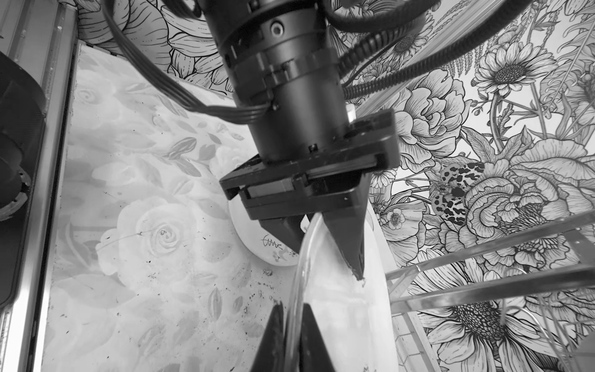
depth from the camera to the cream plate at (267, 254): 35.1 centimeters
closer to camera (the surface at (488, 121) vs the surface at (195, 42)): the surface at (195, 42)
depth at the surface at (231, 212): 35.4 centimeters
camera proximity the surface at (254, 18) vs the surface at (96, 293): the surface at (254, 18)
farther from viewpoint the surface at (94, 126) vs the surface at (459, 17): the surface at (459, 17)
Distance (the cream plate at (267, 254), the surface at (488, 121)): 62.0 centimeters
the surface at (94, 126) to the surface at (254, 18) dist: 32.0 centimeters
